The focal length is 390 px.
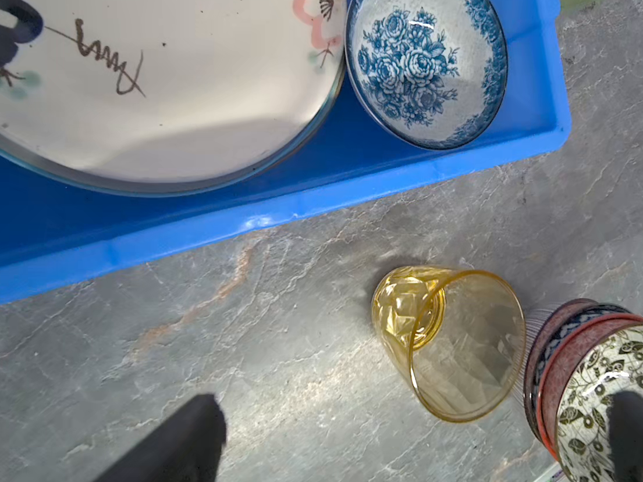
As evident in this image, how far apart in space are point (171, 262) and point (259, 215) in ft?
0.374

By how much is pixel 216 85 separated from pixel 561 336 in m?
0.272

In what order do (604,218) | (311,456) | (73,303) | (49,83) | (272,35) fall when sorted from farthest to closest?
(604,218) → (311,456) → (73,303) → (272,35) → (49,83)

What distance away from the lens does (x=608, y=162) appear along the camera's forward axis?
35.6 centimetres

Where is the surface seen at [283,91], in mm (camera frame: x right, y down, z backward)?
(-21, -84, -237)

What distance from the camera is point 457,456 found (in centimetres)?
34.0

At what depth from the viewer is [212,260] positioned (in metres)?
0.280

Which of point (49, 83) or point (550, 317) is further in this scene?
point (550, 317)

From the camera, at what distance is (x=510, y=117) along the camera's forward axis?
0.251m

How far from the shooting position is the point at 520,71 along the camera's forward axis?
0.769 feet

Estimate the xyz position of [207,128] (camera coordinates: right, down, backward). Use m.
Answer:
(-0.061, -0.060, -0.234)

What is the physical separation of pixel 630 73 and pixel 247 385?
463 millimetres

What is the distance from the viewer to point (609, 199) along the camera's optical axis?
36.1 cm

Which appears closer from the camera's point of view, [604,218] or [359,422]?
[359,422]

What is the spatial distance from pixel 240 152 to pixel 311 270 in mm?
100

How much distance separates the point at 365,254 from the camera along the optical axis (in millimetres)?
303

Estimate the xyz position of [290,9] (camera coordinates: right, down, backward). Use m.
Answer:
(-0.018, -0.133, -0.238)

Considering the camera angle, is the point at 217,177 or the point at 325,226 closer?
the point at 217,177

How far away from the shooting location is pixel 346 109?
0.282 m

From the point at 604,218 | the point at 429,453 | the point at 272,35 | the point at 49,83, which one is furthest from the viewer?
the point at 604,218

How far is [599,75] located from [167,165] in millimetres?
402

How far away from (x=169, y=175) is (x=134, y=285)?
3.26 inches

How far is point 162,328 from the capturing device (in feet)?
0.914
